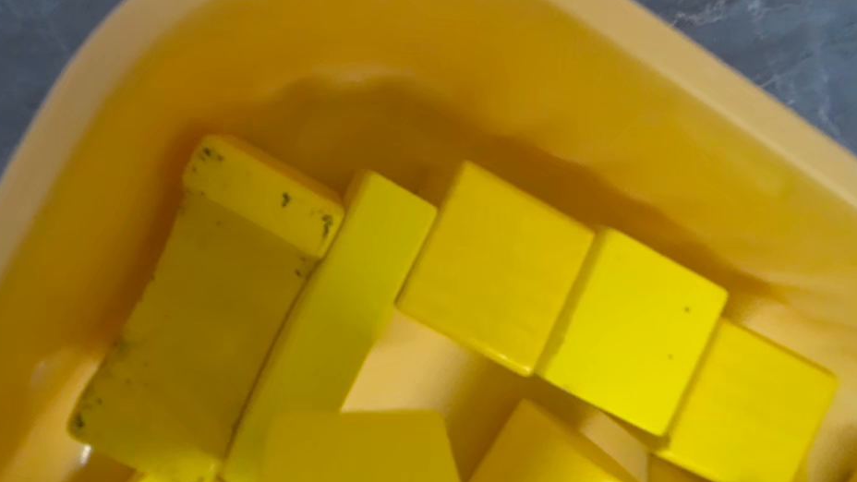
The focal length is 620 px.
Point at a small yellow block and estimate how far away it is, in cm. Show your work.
Location: (338, 318)
Edge pixels: (286, 321), (364, 359)
Span in pixels = √((364 - 286)² + (359 - 321)²) = 87 px
True span ≈ 1.6 cm
Depth = focal length × true span / span in pixels = 620 × 1.6 / 87 = 11.4 cm
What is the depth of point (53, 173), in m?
0.077
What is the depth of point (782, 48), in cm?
15.2
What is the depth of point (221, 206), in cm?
11.4
